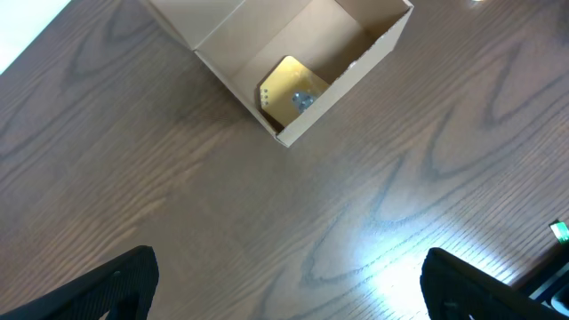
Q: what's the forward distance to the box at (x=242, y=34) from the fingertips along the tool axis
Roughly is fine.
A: 314 mm
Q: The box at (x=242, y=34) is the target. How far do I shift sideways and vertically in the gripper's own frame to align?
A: left: 54 mm and up: 56 mm
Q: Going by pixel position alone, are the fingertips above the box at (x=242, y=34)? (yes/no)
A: no
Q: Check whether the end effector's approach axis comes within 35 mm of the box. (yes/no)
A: no
